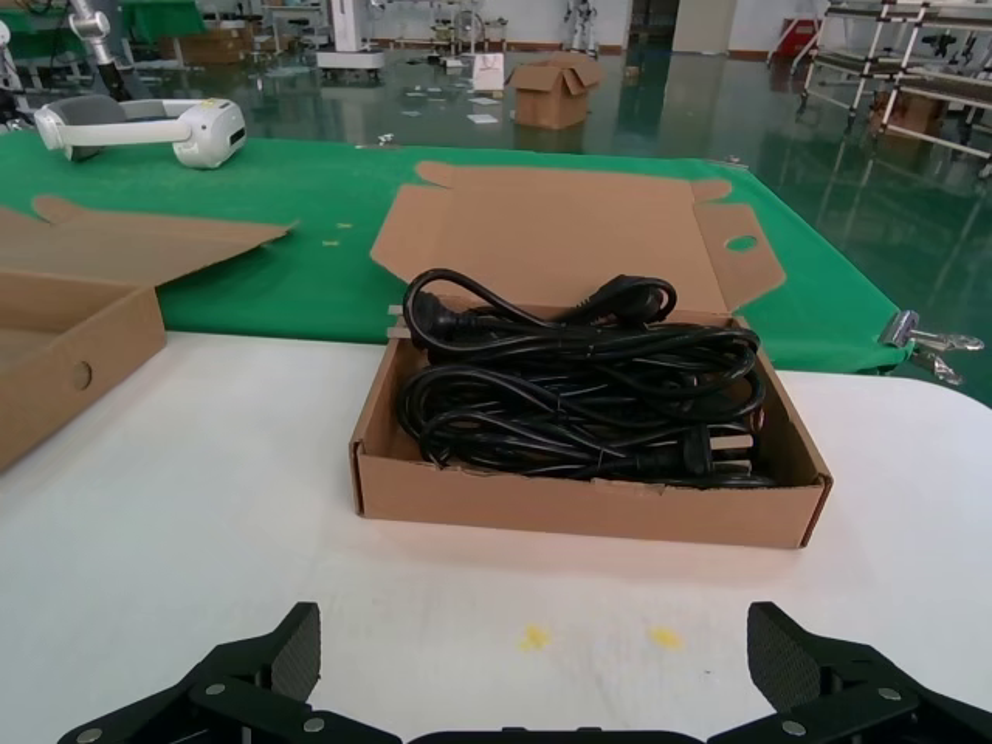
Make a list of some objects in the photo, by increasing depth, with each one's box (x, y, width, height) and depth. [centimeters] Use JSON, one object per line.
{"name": "black power cable", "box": [397, 270, 375, 218], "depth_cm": 37.4}
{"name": "open cardboard box", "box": [0, 197, 288, 273], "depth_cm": 47.6}
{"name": "metal clamp", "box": [879, 310, 105, 76], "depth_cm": 50.4}
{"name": "open cardboard box", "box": [350, 163, 482, 384], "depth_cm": 51.4}
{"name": "white VR headset", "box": [34, 95, 211, 74], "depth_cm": 78.4}
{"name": "closed brown carton", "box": [507, 53, 97, 77], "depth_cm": 372.6}
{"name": "closed brown carton", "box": [870, 91, 77, 52], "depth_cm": 393.5}
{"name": "white paper bag", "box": [473, 53, 32, 38], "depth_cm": 481.1}
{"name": "closed brown carton", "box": [158, 25, 96, 40], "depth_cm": 536.7}

